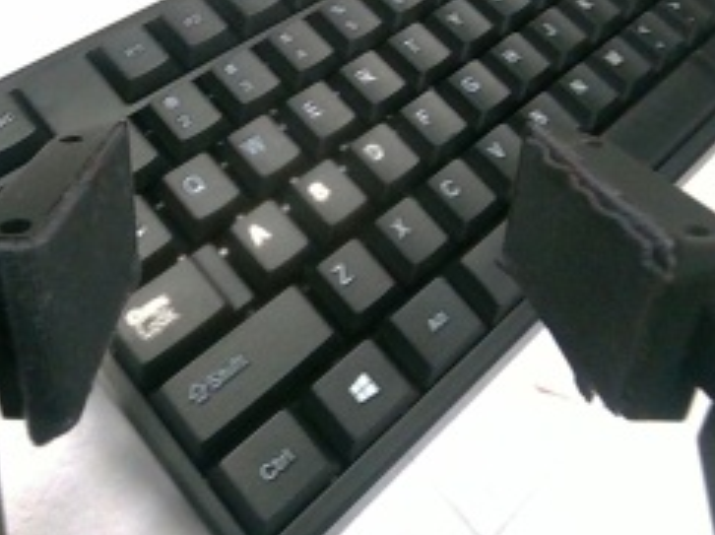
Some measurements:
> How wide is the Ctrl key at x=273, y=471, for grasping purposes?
19 millimeters
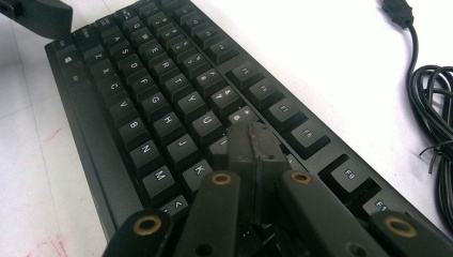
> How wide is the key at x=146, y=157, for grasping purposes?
14 millimeters
